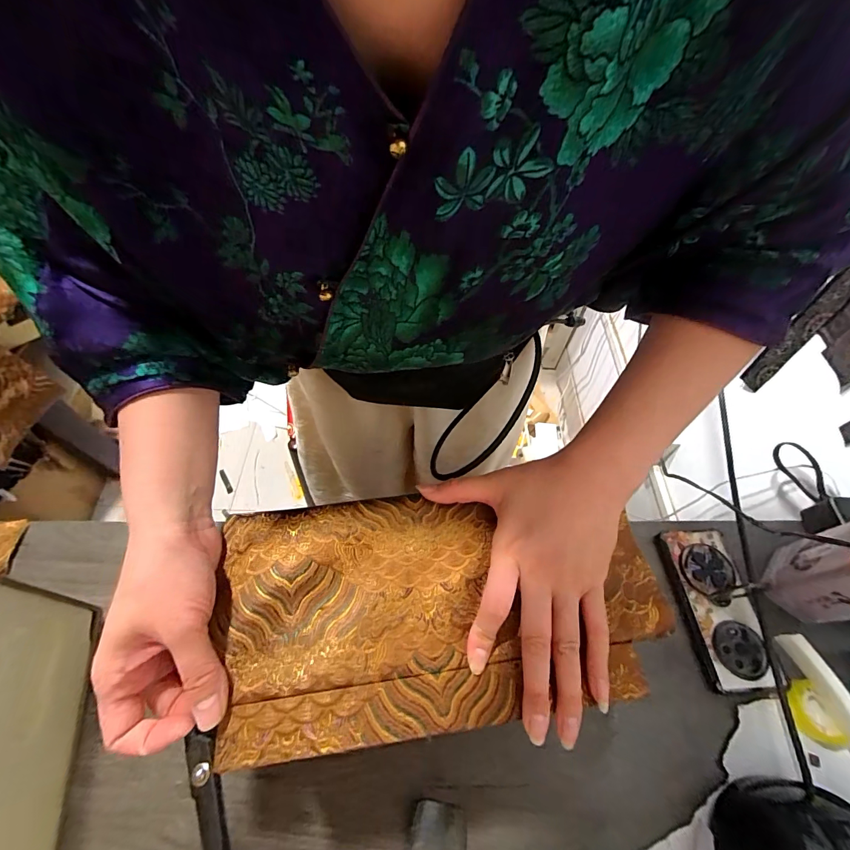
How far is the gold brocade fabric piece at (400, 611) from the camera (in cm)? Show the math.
Edge pixels: (214, 645), (666, 599)
Physical size ~ 31.9 cm
Size in pixels = sqrt((666 - 214)**2 + (645 - 599)**2) = 454 px
Focal length ~ 390 px
Depth = focal length * physical size / size in pixels = 390 * 31.9 / 454 = 27.4 cm
